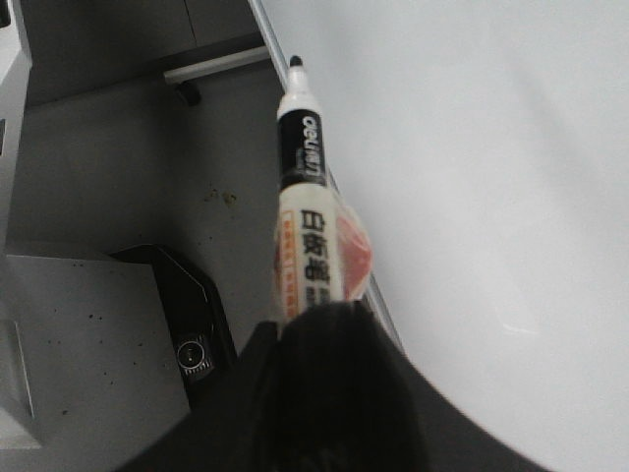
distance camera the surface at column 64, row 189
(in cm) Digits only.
110.0
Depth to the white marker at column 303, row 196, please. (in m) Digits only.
0.137
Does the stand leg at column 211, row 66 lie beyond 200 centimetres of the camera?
no
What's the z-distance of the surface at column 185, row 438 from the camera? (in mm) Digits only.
69
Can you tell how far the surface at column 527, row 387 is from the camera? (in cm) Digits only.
33.2
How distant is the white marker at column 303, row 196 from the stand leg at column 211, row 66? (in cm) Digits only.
111.8
